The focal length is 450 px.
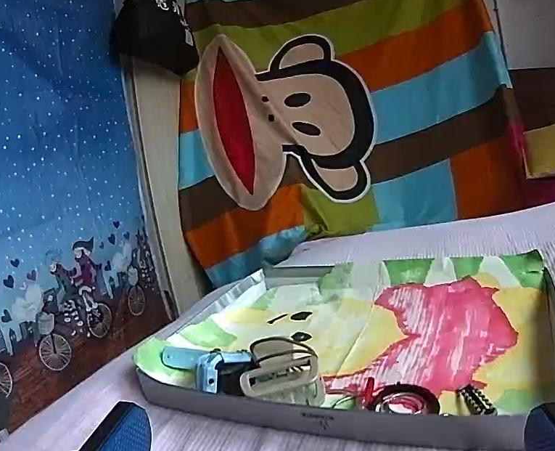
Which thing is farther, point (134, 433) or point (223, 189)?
point (223, 189)

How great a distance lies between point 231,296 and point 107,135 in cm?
94.6

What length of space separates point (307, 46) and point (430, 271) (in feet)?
4.870

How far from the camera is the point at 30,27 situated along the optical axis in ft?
3.310

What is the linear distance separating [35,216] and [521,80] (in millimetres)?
1716

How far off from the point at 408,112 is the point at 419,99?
0.071 metres

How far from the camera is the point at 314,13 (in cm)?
170.8

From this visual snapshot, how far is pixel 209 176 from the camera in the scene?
1630mm

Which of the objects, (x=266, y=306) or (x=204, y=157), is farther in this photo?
(x=204, y=157)

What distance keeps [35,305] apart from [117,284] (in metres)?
0.302

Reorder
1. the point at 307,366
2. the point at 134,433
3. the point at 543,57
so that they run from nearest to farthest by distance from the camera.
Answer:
the point at 134,433 → the point at 307,366 → the point at 543,57

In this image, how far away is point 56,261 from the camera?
3.351 feet

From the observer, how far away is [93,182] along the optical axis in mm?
1188

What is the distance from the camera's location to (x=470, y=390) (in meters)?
0.293

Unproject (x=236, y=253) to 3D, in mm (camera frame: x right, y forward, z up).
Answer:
(-146, 1570, -98)

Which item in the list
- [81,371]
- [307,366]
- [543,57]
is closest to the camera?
[307,366]

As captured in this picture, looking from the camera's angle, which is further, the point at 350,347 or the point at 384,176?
the point at 384,176

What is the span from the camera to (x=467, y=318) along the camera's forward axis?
395 mm

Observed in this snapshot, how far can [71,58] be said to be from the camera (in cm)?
114.8

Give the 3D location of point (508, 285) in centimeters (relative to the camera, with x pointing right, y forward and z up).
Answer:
(23.5, 40.7, -5.8)

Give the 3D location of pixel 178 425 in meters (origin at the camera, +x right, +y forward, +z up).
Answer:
(-0.085, 0.334, -0.161)

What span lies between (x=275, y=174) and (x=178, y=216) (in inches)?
15.82

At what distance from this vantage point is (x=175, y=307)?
1.584 metres
